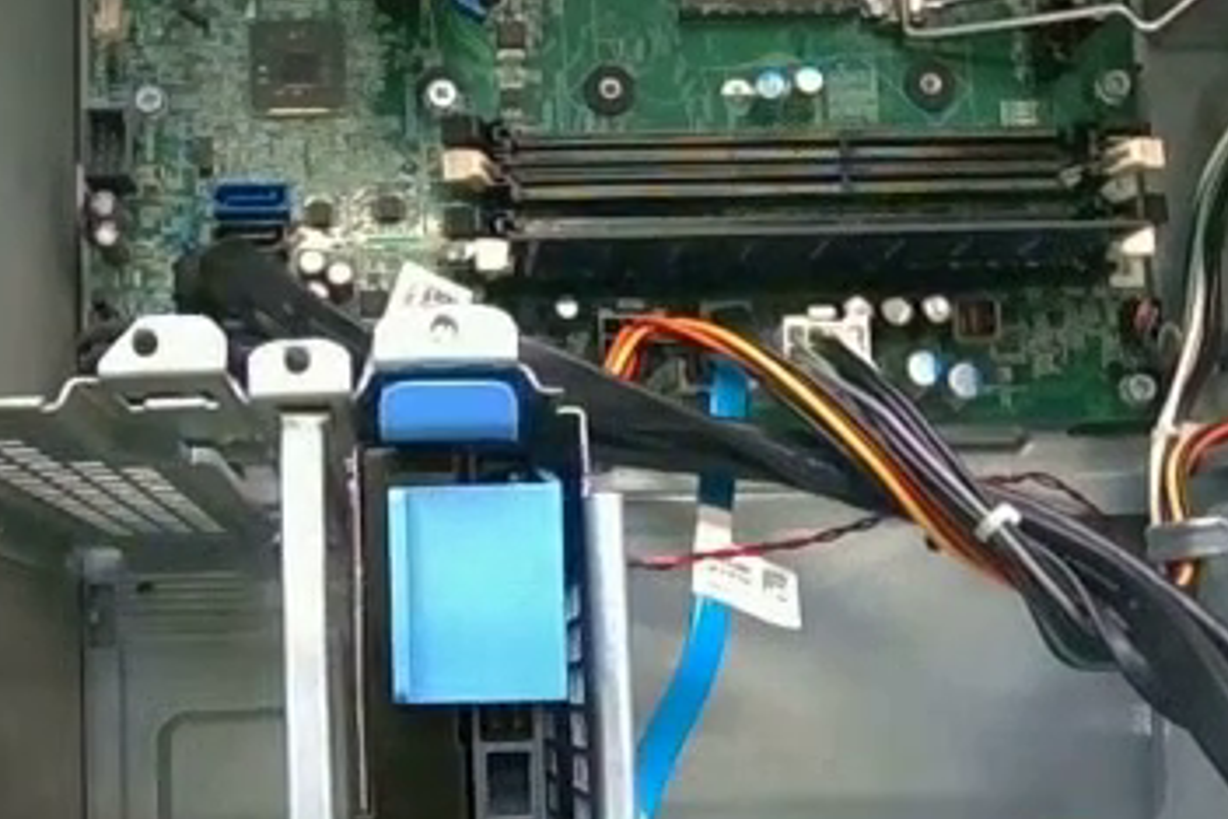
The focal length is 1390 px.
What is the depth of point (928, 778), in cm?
32.8
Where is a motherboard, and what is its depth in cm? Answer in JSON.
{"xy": [537, 15], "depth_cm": 32.3}
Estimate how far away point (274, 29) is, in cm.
32.1
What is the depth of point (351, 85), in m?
0.321
